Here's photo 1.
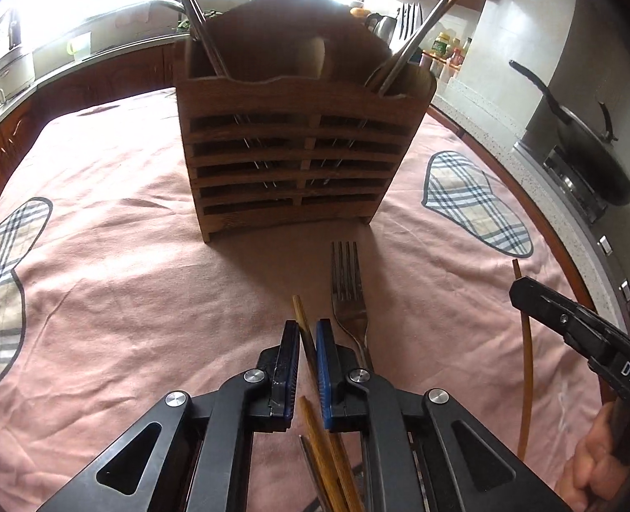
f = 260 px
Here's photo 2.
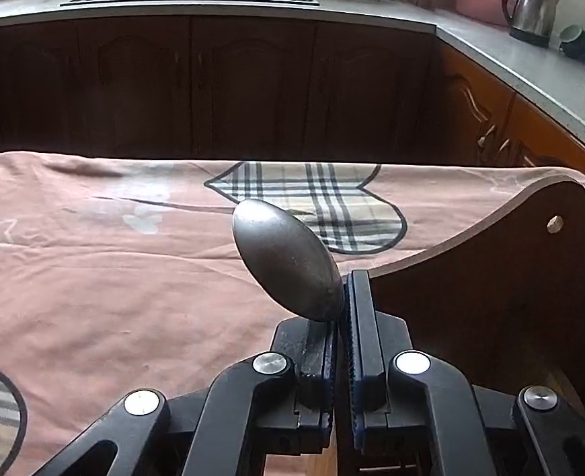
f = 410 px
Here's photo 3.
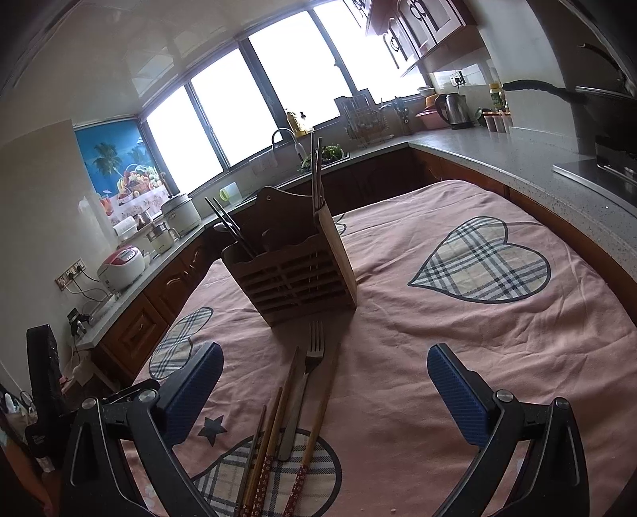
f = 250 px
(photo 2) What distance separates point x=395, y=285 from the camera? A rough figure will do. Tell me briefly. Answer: Roughly 125 millimetres from the viewpoint.
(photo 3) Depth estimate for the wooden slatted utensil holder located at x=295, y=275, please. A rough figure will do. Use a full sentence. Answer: The wooden slatted utensil holder located at x=295, y=275 sits about 313 millimetres away.
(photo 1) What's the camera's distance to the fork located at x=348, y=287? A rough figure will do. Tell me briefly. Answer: I'd say 173 millimetres.
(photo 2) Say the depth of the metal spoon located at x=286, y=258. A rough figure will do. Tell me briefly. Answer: Roughly 96 millimetres.
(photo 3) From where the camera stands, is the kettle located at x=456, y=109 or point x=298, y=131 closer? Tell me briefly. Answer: The kettle located at x=456, y=109, by the look of it.
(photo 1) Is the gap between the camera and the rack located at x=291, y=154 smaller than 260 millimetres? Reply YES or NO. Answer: YES
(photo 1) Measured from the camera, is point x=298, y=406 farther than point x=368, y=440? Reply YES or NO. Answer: YES
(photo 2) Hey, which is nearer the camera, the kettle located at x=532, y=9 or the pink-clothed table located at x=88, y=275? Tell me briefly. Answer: The closer one is the pink-clothed table.
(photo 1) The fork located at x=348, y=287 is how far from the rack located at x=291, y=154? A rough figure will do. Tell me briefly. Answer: Estimated: 93 millimetres.
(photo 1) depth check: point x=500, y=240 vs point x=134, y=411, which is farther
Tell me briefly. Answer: Point x=500, y=240 is more distant.
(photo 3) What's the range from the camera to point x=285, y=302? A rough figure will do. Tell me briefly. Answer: Roughly 339 millimetres.
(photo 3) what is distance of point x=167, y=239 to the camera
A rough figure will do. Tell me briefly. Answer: It's 1443 millimetres away.
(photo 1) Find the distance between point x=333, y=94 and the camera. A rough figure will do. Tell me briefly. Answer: The camera is 115 millimetres from point x=333, y=94.
